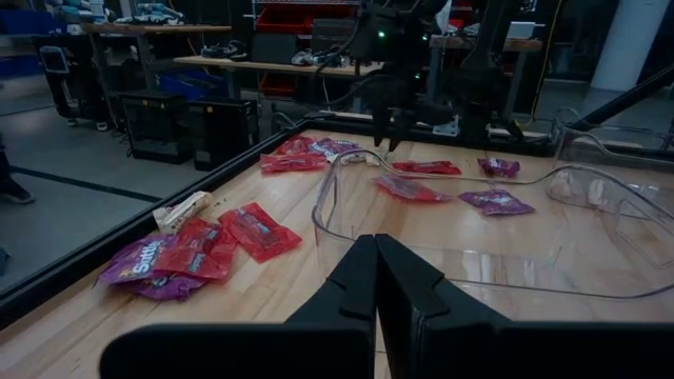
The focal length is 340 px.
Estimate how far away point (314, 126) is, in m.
0.78
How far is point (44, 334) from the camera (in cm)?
26.3
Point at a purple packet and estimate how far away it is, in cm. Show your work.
Location: (499, 167)
Edge pixels: (480, 165), (519, 170)
Size in pixels = sqrt((519 - 480)^2 + (170 - 165)^2) = 39 px
Real size: about 6.3 cm
Depth = focal length * real size / size in pixels = 340 * 6.3 / 39 = 54.9 cm
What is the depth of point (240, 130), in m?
2.47
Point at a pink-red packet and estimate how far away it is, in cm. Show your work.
Location: (403, 187)
Edge pixels: (374, 178), (445, 201)
Size in pixels = sqrt((445 - 374)^2 + (201 - 178)^2) = 75 px
Real size: about 11.7 cm
Depth = focal length * real size / size in pixels = 340 * 11.7 / 75 = 53.0 cm
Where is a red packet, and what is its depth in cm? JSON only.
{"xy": [268, 238], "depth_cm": 37.8}
